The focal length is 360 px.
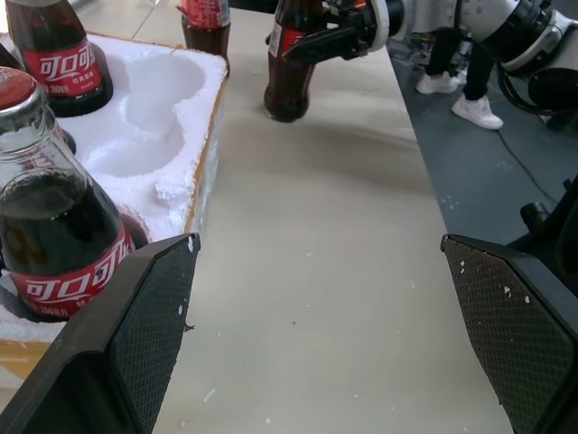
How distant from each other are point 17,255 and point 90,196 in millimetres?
33

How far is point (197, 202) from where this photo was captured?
0.701 feet

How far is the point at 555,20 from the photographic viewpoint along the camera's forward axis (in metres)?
0.316

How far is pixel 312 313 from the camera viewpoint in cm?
27.0

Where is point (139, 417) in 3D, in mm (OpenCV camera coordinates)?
(-27, 37, 64)

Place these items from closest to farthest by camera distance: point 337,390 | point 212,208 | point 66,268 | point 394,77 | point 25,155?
point 25,155, point 66,268, point 337,390, point 212,208, point 394,77

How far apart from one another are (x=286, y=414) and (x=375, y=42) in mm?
328

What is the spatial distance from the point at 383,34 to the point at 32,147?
32.0 centimetres

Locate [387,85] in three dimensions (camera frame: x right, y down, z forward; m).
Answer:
(0.147, -0.196, 0.520)

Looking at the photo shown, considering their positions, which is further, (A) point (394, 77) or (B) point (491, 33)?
(A) point (394, 77)

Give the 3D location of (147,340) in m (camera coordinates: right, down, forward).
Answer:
(-0.027, 0.024, 0.068)

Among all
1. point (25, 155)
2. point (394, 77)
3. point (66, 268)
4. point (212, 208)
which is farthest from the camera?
point (394, 77)

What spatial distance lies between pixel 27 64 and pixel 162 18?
0.377m

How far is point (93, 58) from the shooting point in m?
0.266

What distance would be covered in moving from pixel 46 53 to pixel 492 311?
0.981ft

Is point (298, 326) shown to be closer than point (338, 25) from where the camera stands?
Yes

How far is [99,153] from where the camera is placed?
24.6 centimetres

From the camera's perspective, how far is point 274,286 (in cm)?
28.0

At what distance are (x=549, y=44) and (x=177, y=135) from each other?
1.116 feet

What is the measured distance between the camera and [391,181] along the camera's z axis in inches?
14.98

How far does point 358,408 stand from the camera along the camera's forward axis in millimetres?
233

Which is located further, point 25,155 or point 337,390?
point 337,390

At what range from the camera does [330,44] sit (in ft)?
1.101
